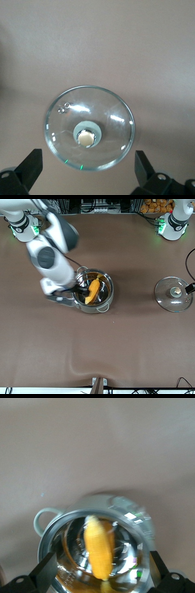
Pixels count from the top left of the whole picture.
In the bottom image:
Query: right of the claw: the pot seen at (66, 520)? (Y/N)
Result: N
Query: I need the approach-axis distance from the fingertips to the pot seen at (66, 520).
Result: 13.8 cm or so.
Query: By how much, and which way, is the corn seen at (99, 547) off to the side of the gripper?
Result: 1.9 cm left, more or less.
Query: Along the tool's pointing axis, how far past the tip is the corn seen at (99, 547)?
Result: About 15.3 cm along the axis.
